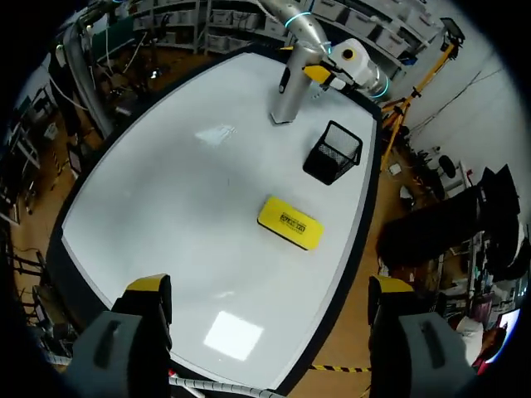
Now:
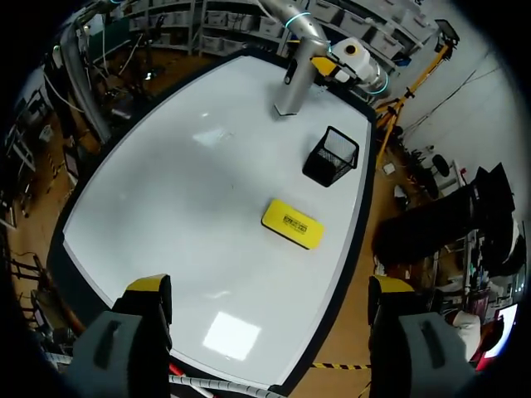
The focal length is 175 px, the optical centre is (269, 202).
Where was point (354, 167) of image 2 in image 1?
[357, 163]
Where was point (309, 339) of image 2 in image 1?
[306, 343]
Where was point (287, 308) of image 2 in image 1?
[283, 310]
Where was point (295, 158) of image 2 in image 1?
[296, 155]
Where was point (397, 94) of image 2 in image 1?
[403, 93]
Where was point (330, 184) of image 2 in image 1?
[332, 182]
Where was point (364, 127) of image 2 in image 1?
[369, 124]
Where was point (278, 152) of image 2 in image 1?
[278, 149]
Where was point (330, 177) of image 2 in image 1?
[332, 174]
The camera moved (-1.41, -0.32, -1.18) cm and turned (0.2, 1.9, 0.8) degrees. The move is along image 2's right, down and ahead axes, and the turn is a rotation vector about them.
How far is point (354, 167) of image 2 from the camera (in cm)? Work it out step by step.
Same point in image 1: (357, 163)
Lens distortion: too large to triangulate
Estimated depth: about 29.0 cm
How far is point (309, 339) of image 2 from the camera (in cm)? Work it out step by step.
Same point in image 1: (306, 343)
Lens distortion: too large to triangulate
Estimated depth: about 25.5 cm
